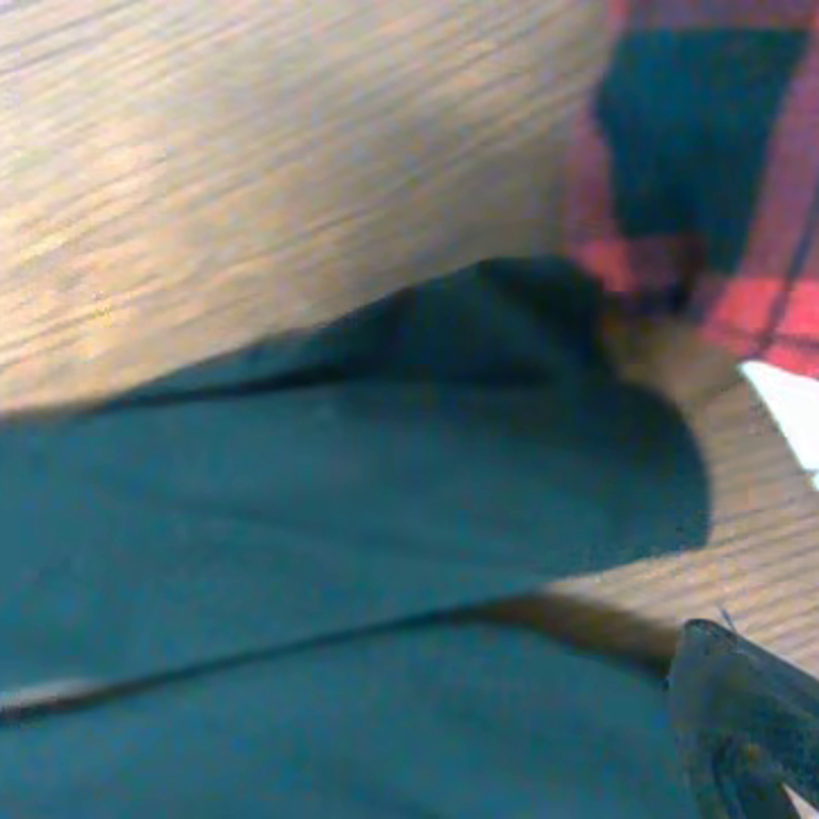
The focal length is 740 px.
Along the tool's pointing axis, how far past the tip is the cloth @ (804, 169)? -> 4 in
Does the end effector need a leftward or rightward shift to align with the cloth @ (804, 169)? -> right
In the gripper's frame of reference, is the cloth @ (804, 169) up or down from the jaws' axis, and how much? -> up by 2 in
